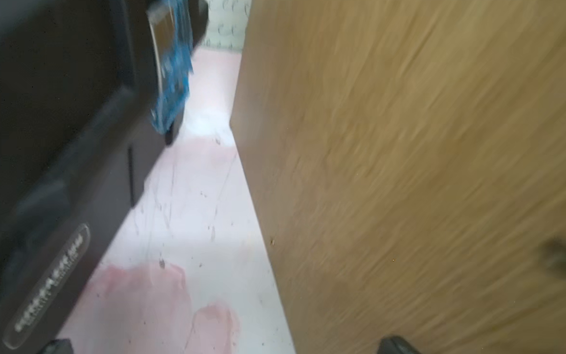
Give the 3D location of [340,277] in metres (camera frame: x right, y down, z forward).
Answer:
(0.025, 0.043, 0.157)

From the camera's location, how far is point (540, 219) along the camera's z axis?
8.2 centimetres

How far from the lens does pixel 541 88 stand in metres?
0.080

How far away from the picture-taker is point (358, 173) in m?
0.141

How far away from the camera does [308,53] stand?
0.170 m

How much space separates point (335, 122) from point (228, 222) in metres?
0.136

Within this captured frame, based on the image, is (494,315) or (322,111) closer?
(494,315)

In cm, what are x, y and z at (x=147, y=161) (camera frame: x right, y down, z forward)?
(-10.4, -1.1, 23.3)

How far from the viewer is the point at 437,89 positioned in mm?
103

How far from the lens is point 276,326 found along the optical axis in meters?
0.218

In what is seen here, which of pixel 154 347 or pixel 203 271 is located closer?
pixel 154 347

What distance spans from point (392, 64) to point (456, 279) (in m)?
0.066

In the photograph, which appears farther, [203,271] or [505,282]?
[203,271]

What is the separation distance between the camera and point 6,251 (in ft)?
0.318

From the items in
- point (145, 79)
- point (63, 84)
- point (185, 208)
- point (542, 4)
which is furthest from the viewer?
point (185, 208)

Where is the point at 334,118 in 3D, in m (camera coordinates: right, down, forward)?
(0.022, -0.025, 0.153)

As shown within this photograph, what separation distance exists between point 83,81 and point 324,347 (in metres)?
0.169

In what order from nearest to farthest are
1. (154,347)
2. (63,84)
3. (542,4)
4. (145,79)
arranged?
(542,4) → (63,84) → (145,79) → (154,347)

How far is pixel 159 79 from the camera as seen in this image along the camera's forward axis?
173 mm

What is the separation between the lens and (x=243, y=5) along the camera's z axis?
41.3 centimetres

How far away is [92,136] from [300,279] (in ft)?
0.452

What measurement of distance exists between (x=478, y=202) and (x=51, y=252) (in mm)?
160

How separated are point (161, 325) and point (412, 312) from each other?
0.489ft
